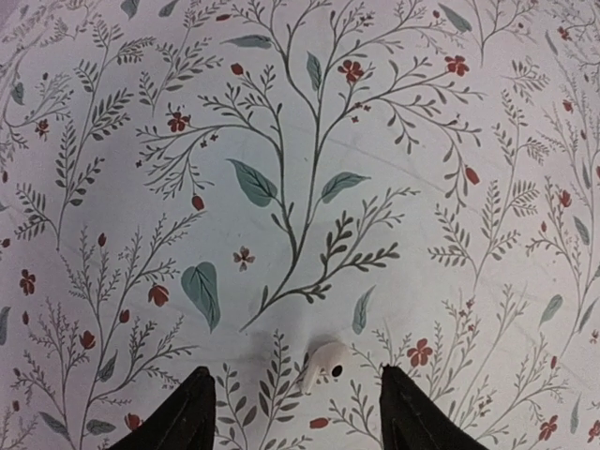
excess range of the spot at (426, 59) relative to the spot at (280, 278) = 25 mm
range to the spot at (380, 115) = 170 mm
the spot at (104, 74) distance from lens = 178 mm
depth at the spot at (129, 143) = 167 mm
the spot at (380, 115) ↔ the spot at (129, 143) distance = 146 mm
measured depth of the spot at (468, 196) = 161 mm
